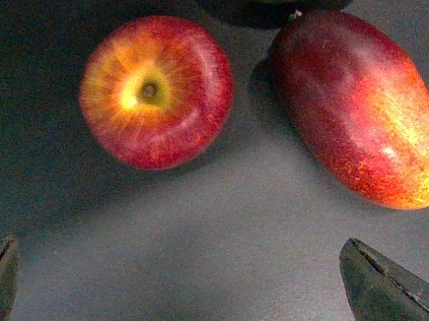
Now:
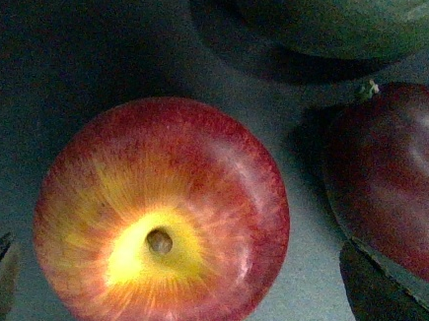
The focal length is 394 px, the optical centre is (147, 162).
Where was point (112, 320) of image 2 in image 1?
[119, 133]
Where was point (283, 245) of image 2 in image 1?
[220, 89]
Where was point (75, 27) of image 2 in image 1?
out of view
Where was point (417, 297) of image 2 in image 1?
on the gripper
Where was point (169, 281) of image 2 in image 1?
[153, 110]
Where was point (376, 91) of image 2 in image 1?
[299, 15]
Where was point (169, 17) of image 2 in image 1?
out of view
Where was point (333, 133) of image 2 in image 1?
[275, 47]
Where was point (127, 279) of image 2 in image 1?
[129, 107]
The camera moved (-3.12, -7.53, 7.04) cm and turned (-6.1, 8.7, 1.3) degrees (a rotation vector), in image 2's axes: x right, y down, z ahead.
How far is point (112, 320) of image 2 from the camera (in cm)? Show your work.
In image 1: (119, 133)
Lens distortion: small
With the camera's turn undone = (119, 133) rotated by (6.1, -8.7, -1.3) degrees = (56, 90)
Parallax in y = 90 - 320 = -230 px
Pixels from centre = 90 - 162 = -72 px
Depth = (focal length * move down - pixels from centre * move ahead) / parallax = (394 * (-7.53) - (-72) * 7.04) / (-230) = (-2966.82 - (-506.88)) / (-230) = -2459.94 / (-230) = 10.7 cm
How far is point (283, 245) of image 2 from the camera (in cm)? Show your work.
In image 1: (220, 89)
Lens distortion: small
With the camera's turn undone = (220, 89) rotated by (6.1, -8.7, -1.3) degrees = (158, 45)
Parallax in y = 45 - 245 = -200 px
Pixels from centre = 45 - 162 = -117 px
Depth = (focal length * move down - pixels from centre * move ahead) / parallax = (394 * (-7.53) - (-117) * 7.04) / (-200) = (-2966.82 - (-823.68)) / (-200) = -2143.14 / (-200) = 10.7 cm
